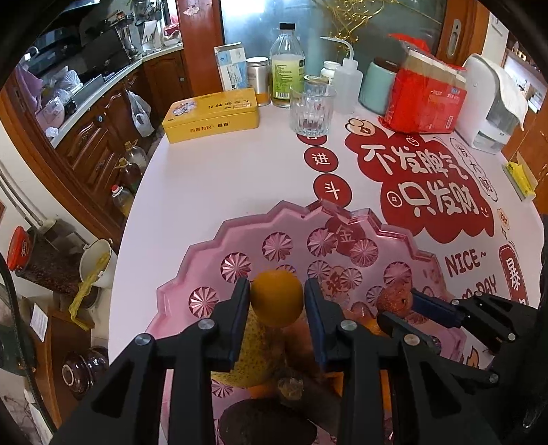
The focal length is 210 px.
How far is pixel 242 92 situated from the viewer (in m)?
0.38

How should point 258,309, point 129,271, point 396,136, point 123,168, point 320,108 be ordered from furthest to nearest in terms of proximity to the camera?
1. point 123,168
2. point 396,136
3. point 320,108
4. point 129,271
5. point 258,309

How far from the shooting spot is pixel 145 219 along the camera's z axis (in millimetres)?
273

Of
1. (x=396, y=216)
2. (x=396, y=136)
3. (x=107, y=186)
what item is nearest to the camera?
(x=396, y=216)

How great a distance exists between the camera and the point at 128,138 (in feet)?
3.85

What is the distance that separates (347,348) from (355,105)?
54.3cm

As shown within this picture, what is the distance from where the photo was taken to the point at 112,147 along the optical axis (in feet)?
3.30

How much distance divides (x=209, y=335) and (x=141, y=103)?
1774mm

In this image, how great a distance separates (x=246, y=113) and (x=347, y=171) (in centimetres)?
20.5

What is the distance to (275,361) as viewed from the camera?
0.407 feet

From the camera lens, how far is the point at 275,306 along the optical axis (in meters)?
0.10

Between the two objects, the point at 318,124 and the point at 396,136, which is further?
the point at 396,136

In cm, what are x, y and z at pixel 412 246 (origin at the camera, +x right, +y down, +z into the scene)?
(13.0, 2.2, 17.0)

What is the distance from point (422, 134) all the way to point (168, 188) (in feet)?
1.85

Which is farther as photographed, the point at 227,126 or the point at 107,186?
the point at 107,186

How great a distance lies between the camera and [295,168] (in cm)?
31.8

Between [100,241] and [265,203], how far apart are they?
1121 mm

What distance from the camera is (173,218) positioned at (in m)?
0.27

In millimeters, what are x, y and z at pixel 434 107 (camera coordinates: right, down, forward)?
(365, -267, 330)

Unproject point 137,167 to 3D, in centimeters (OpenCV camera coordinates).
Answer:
(-86.1, -35.6, 112.2)

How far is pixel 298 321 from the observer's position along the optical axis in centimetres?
15.3

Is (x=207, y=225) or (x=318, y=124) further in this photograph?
(x=318, y=124)

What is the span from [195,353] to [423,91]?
515 mm
